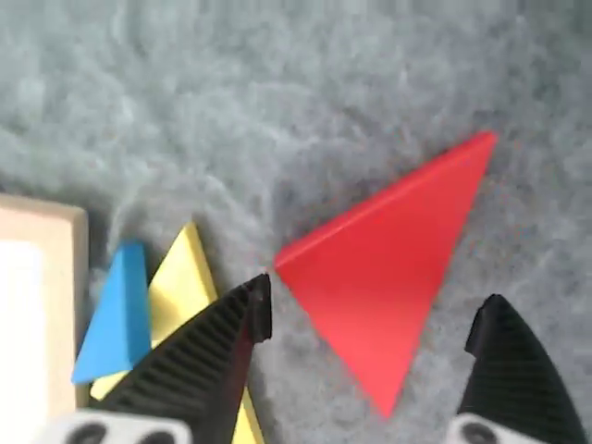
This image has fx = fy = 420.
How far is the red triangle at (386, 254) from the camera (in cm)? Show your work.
Physical size: about 3.8 cm
Edge pixels: (318, 228), (443, 276)
Apparent size = sqrt((443 - 318)^2 + (276 - 228)^2) = 134 px
Depth = focal length * physical size / apparent size = 420 * 3.8 / 134 = 11.9 cm
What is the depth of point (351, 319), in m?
0.124
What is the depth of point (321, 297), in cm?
12.2
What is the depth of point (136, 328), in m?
0.117
